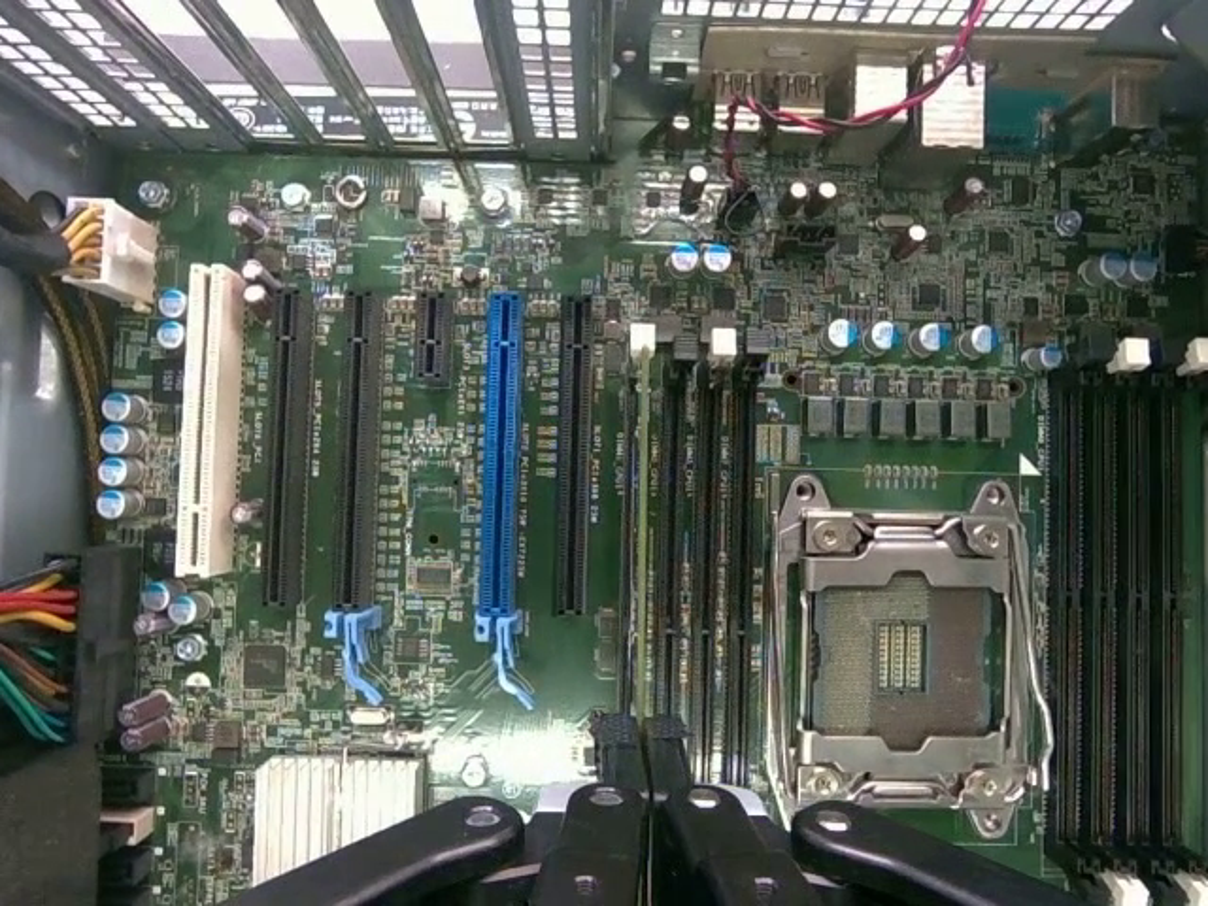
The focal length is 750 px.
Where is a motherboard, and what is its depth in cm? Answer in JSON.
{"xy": [757, 463], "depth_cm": 21.6}
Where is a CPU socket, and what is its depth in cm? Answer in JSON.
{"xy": [903, 689], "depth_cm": 21.2}
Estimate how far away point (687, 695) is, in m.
0.212
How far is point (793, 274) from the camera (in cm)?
21.9
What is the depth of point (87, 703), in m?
0.190
